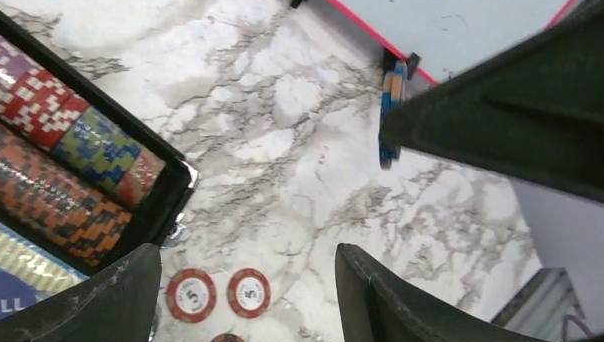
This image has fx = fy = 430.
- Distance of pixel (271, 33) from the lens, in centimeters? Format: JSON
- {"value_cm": 44.4}
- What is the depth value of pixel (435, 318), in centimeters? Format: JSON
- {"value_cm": 8.3}
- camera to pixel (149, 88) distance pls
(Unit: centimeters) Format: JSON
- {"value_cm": 33.8}
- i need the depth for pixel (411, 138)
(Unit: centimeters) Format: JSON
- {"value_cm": 16.0}
